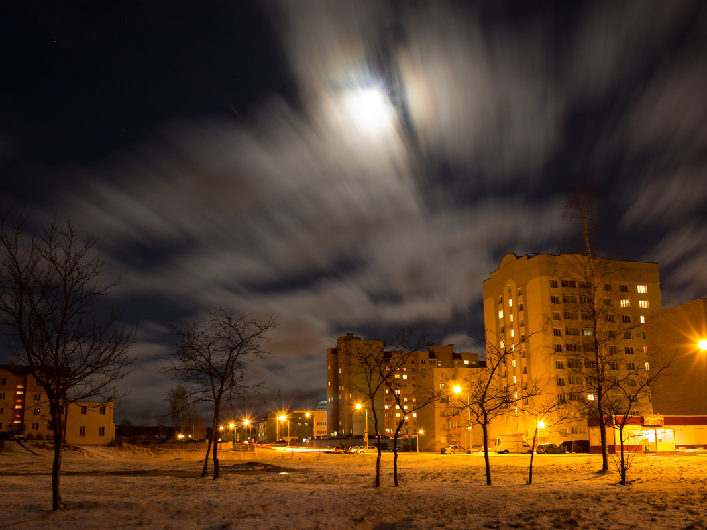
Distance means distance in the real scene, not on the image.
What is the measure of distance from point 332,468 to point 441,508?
62.4ft

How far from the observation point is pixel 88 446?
230 feet

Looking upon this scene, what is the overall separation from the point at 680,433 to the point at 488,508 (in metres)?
52.8

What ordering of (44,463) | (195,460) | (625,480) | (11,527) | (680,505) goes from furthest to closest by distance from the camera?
(195,460), (44,463), (625,480), (680,505), (11,527)

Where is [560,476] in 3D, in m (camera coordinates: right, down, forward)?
(9.68, 9.90, 26.53)

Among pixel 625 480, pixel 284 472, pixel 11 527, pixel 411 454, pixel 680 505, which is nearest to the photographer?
pixel 11 527

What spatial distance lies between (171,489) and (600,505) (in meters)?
14.2

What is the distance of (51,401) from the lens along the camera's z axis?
14597 millimetres

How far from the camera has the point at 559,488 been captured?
68.1 feet

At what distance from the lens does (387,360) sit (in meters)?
25.9

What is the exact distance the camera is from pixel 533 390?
31912 millimetres

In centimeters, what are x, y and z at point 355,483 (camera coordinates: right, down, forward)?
(8, 901, 2323)

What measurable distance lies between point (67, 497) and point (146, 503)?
136 inches

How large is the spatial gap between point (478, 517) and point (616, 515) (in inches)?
144

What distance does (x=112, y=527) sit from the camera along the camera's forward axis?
13.0 metres

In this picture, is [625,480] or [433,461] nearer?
[625,480]

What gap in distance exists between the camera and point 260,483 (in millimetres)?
22882

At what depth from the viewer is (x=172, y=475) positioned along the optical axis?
27526 mm

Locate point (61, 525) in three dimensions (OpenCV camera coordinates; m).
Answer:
(-6.77, 6.03, 13.05)

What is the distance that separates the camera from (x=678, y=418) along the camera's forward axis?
5855 cm

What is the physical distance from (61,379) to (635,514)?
15.7 m

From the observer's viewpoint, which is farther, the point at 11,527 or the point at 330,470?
the point at 330,470

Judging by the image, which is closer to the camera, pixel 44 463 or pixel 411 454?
pixel 44 463
